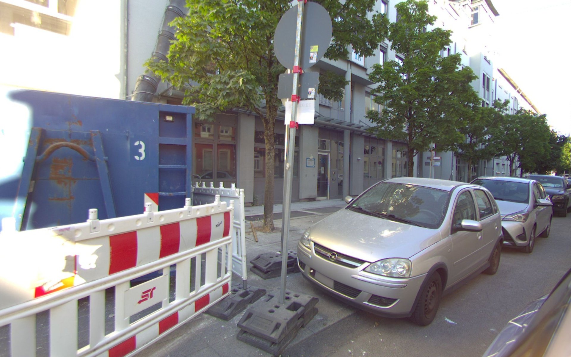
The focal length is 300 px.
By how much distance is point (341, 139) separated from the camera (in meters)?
15.6

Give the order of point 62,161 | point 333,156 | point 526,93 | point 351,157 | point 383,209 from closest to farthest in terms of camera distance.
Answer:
point 62,161 → point 383,209 → point 351,157 → point 333,156 → point 526,93

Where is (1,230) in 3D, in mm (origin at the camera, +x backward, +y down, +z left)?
(-2673, 480, 2534)

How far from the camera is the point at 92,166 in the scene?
2991 mm

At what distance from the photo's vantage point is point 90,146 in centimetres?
296

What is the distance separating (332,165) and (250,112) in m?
8.47

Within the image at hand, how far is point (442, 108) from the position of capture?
1095 cm

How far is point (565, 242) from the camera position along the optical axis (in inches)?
276

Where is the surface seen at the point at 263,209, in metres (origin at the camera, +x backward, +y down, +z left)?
(-10.08, 1.14, 0.61)

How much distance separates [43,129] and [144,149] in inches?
34.5

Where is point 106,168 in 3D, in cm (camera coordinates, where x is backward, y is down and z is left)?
(-304, -6, 180)

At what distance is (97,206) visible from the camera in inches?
119

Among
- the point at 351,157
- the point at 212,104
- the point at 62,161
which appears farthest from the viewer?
the point at 351,157

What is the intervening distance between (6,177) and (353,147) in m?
15.0

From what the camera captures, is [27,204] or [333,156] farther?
[333,156]

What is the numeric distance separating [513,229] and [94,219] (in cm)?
716

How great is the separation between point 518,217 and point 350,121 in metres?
8.83

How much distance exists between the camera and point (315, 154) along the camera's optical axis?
13975 millimetres

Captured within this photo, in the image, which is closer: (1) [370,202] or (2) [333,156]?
(1) [370,202]

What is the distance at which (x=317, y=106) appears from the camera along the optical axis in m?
2.71

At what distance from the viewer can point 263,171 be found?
39.6 ft

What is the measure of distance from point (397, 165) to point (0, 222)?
20.0 meters

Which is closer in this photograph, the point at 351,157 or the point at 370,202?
the point at 370,202
